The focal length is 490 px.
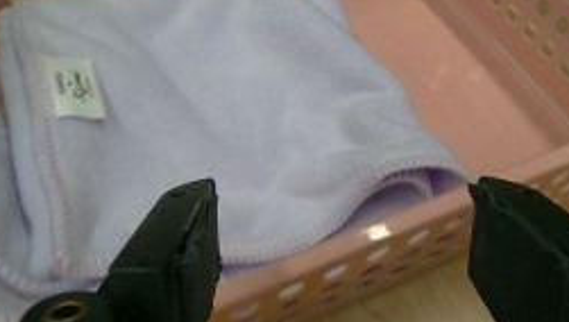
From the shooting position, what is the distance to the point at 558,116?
251 mm

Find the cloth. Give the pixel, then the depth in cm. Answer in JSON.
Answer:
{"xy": [209, 87], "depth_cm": 21.4}

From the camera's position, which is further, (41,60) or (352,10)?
(352,10)

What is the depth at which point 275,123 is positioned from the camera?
0.681 ft

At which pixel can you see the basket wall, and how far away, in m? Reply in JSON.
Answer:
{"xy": [549, 78], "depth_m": 0.254}

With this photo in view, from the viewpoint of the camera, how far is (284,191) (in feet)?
0.627

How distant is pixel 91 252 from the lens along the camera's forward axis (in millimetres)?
155

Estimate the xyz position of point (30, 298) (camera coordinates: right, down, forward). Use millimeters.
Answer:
(-70, 38, 137)

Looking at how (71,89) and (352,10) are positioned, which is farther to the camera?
(352,10)

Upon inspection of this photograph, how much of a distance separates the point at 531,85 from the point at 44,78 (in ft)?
0.770

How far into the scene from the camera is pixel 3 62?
0.601ft

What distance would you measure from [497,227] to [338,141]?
0.115 metres

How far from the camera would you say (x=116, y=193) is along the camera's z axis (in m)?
0.172

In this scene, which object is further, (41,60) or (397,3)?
(397,3)

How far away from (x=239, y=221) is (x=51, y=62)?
3.51 inches

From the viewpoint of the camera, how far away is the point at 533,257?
0.074 meters

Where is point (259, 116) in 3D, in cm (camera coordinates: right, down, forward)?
(-1.0, -1.8, 20.9)

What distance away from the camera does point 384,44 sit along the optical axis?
11.29 inches

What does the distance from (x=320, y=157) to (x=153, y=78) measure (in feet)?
0.248
